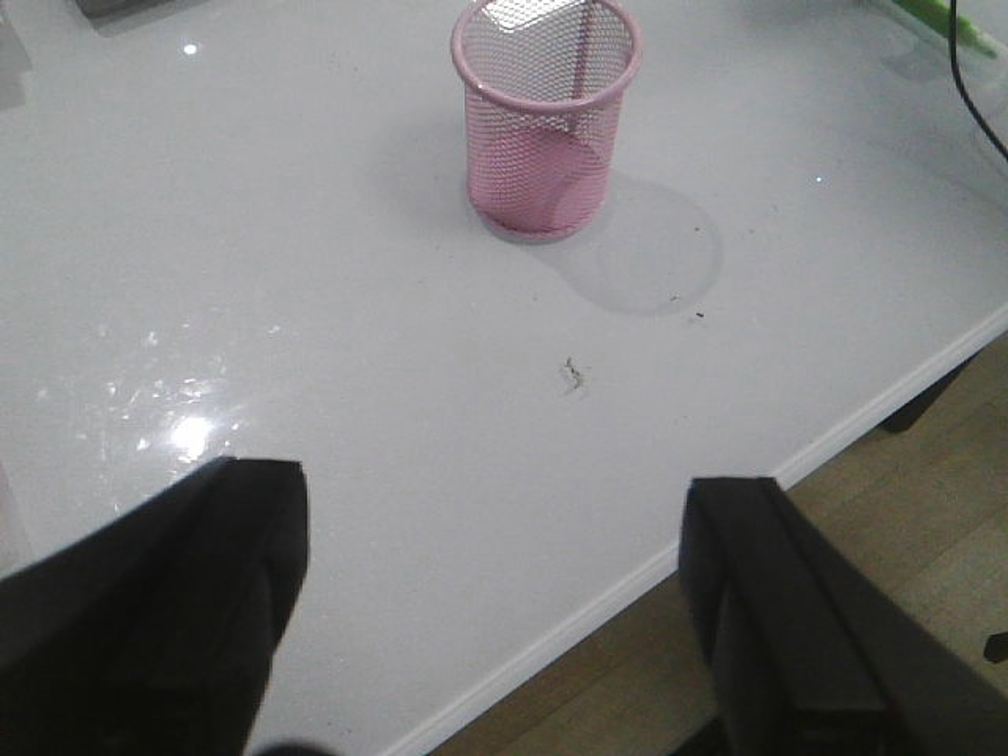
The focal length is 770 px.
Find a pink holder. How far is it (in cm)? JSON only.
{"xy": [547, 66], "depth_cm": 40.5}
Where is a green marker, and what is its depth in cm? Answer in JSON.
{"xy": [970, 35], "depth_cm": 50.4}
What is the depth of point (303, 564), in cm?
11.0
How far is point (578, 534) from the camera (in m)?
0.347
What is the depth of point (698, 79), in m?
0.486
